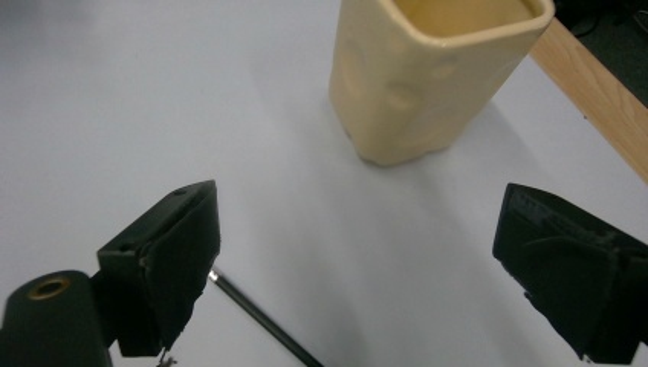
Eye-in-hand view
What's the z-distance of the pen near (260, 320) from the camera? The pen near (260, 320) sits about 18.4 cm away.
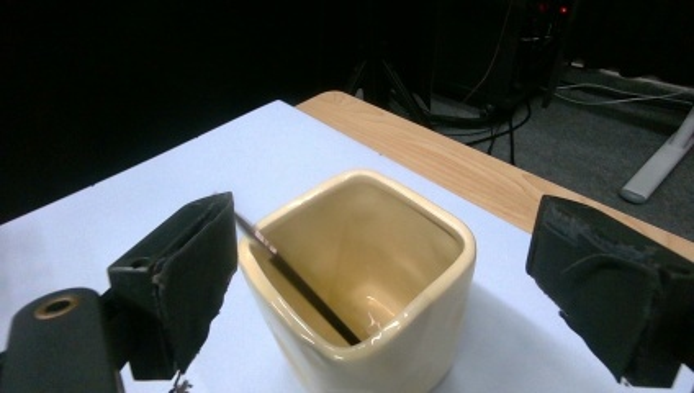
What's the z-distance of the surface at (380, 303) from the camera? The surface at (380, 303) sits about 24.0 cm away.
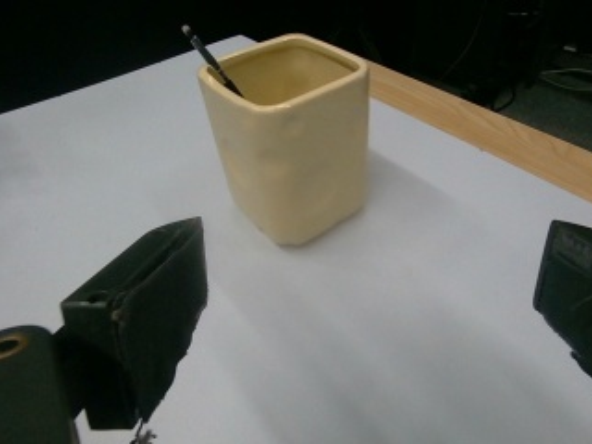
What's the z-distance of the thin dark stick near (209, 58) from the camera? The thin dark stick near (209, 58) sits about 24.6 cm away.
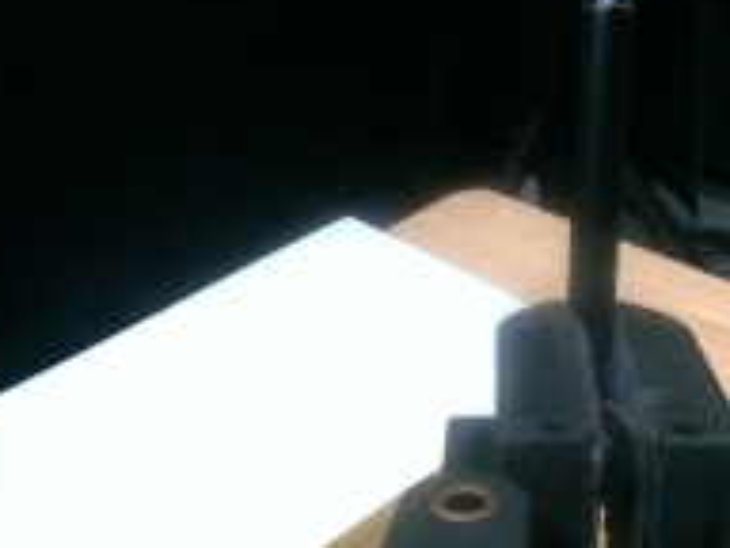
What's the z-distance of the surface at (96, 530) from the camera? The surface at (96, 530) sits about 33.6 cm away.
